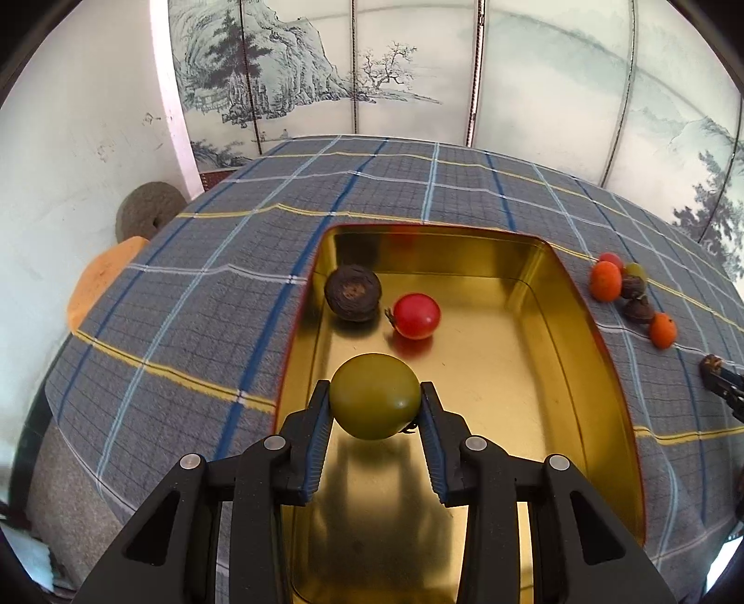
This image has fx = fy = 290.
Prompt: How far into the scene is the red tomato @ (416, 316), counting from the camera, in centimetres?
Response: 17.7 cm

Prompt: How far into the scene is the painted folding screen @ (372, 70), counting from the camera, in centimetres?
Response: 76.1 cm

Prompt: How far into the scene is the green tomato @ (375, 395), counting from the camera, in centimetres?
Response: 9.9 cm

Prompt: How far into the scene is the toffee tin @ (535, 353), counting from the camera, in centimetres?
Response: 18.4 cm

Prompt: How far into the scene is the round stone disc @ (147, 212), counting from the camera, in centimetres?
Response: 104.1 cm

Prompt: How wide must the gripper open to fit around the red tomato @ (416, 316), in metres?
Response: 0.031 m

